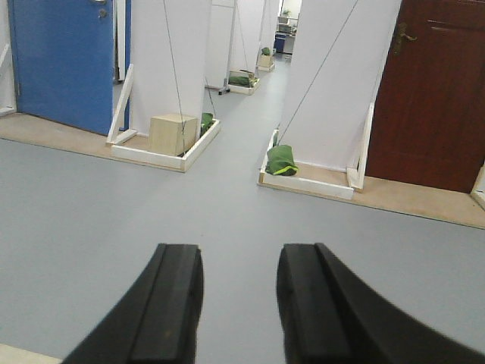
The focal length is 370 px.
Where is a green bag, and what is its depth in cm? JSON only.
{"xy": [282, 161], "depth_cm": 257.1}
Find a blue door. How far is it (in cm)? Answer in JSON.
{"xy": [64, 61], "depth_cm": 300.0}
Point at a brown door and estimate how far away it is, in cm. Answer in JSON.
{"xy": [439, 91], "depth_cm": 272.6}
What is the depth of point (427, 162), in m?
2.923
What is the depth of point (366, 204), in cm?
252.1
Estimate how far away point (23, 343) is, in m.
1.197
